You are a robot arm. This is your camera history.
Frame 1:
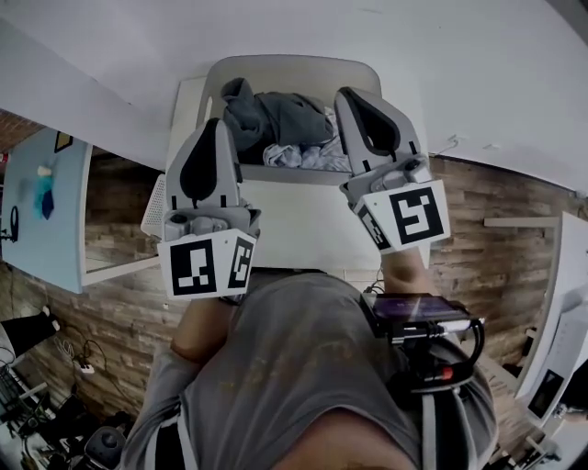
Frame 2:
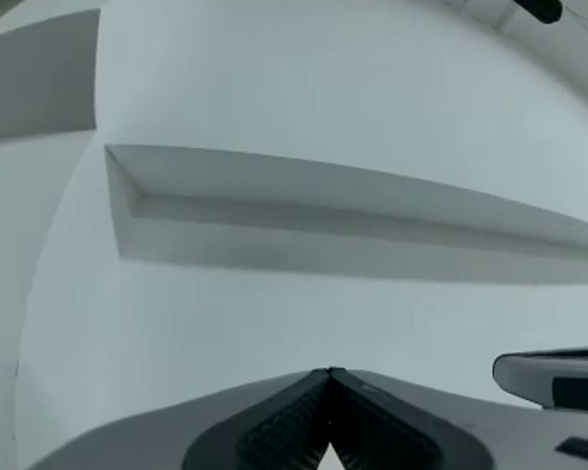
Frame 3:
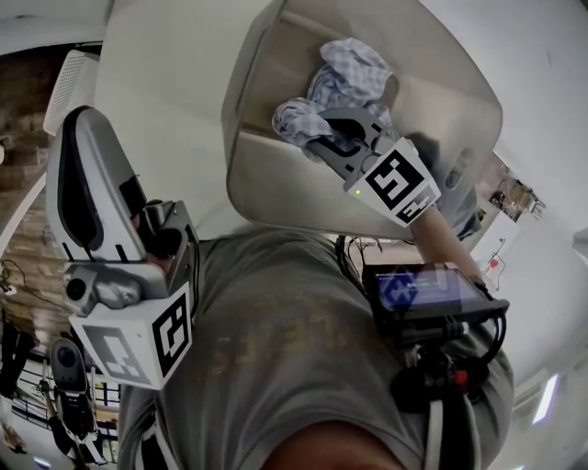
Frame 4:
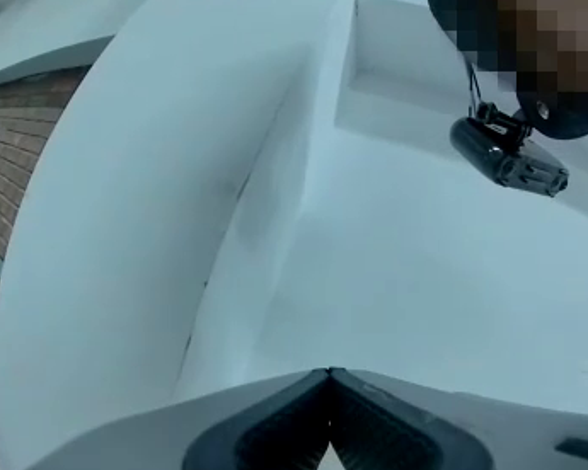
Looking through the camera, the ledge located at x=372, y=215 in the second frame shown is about 55 centimetres away.
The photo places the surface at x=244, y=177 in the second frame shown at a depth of 46 centimetres.
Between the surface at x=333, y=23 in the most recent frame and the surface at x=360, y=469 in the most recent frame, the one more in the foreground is the surface at x=360, y=469 in the most recent frame.
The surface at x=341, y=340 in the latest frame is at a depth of 36 centimetres.
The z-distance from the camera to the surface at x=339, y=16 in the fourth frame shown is 28 centimetres.
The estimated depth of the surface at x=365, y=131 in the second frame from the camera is 45 centimetres.
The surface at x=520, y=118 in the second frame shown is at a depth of 62 centimetres.
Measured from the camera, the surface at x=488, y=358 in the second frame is 44 centimetres away.
